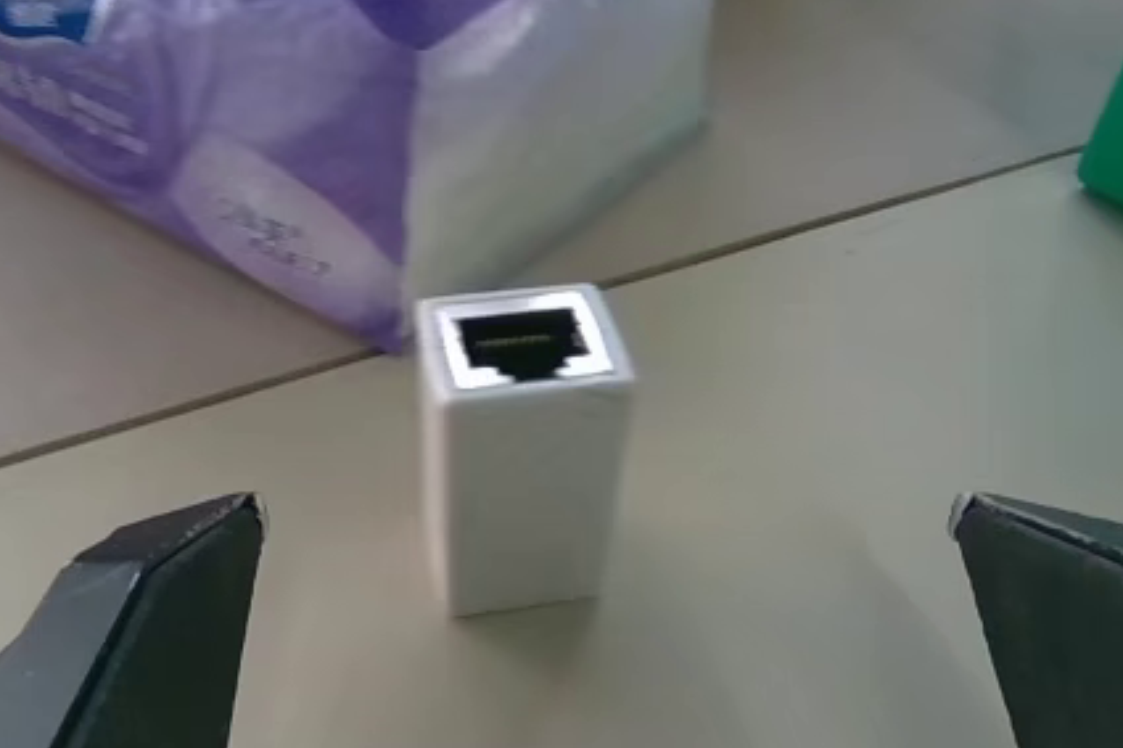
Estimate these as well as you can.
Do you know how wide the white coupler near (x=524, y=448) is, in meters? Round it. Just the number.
0.02
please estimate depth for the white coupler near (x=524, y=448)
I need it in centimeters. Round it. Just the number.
11
